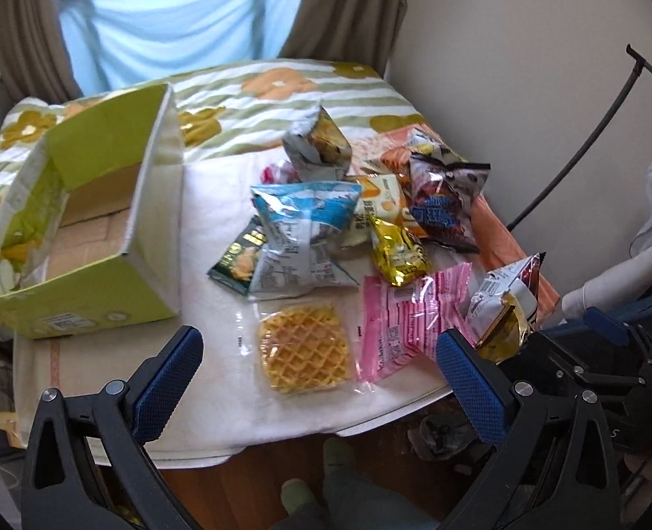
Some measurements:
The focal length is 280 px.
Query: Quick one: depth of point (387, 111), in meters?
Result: It's about 0.851 m away.
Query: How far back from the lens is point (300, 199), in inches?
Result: 11.0 in or so.
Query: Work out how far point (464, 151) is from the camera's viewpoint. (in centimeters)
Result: Point (464, 151) sits about 88.0 cm away.
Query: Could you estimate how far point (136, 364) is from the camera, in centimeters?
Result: Maybe 22.8 cm.
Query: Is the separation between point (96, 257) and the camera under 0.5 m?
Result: Yes
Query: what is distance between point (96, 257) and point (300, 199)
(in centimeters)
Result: It's about 28.9 cm.
